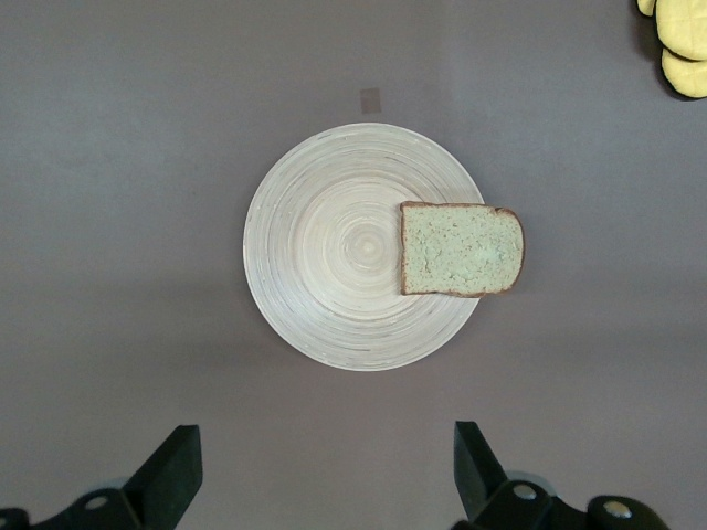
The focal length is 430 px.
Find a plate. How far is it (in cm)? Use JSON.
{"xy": [323, 243], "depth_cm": 54.9}
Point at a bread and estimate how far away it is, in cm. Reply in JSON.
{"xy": [462, 248], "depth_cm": 50.6}
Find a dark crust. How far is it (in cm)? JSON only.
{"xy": [409, 203], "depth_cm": 52.3}
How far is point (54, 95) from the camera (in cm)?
53.4
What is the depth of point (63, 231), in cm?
56.0
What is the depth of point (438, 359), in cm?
58.1
